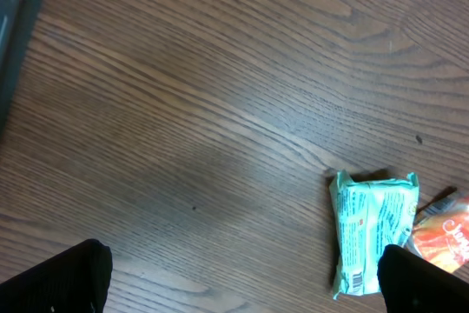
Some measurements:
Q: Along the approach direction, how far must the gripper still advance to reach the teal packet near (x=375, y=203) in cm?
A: 12.1
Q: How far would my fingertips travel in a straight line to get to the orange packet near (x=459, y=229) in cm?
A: 24.4
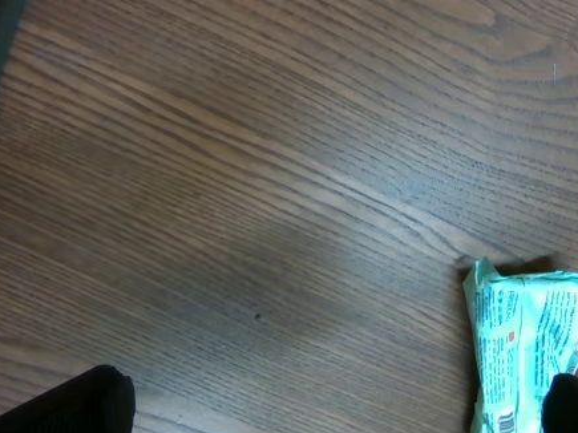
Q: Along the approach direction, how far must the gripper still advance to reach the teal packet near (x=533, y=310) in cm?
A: 12.3
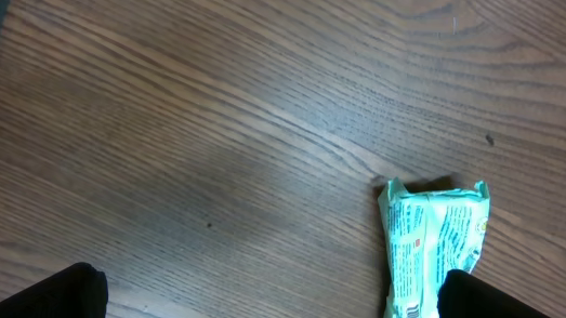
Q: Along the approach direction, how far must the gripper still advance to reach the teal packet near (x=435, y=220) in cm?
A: 12.6
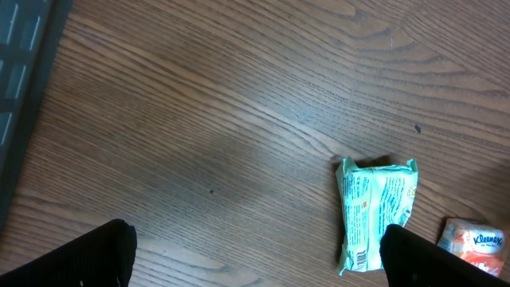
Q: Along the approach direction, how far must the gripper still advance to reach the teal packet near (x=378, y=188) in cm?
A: 12.6
